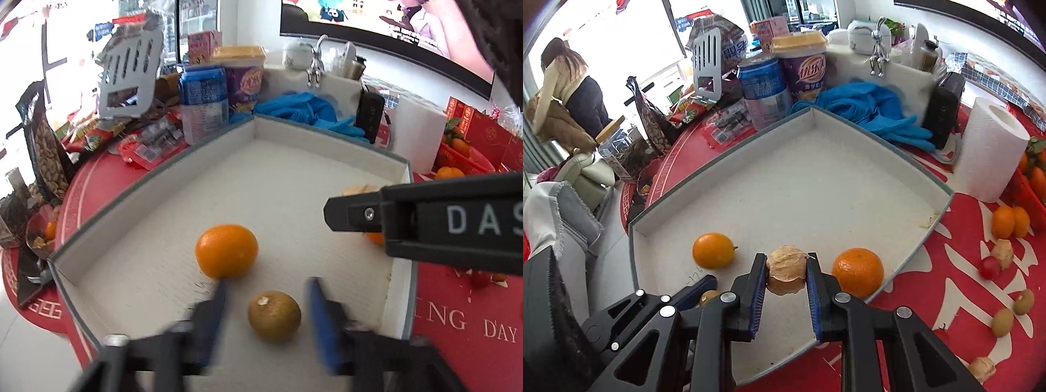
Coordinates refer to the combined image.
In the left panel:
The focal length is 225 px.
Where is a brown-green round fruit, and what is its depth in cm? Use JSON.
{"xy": [274, 321], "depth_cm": 9.8}
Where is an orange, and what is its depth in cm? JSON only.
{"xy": [227, 251], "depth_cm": 12.3}
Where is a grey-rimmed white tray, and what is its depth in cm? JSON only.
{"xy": [310, 183], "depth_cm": 22.0}
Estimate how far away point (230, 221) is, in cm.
17.5
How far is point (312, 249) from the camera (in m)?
0.159
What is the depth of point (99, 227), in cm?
13.7
